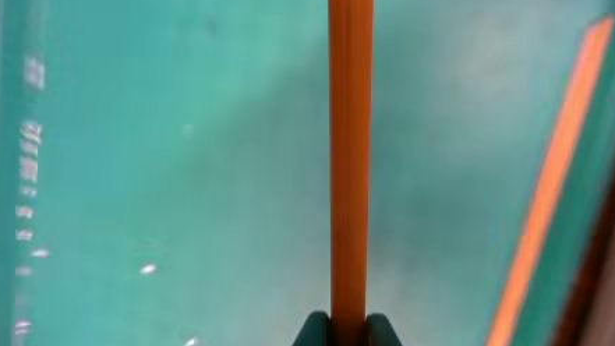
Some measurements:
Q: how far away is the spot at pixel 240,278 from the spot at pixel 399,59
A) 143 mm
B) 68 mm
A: A
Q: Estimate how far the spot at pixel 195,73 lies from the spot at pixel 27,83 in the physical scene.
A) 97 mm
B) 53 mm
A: A
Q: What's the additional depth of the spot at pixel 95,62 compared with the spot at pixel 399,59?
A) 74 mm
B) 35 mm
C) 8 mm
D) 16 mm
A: B
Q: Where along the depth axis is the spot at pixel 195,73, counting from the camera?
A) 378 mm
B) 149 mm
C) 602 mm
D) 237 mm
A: D
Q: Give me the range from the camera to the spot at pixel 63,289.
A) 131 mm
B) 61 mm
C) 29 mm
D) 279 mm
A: D
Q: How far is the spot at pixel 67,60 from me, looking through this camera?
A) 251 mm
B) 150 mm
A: A
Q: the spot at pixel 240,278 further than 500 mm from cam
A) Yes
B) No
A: B
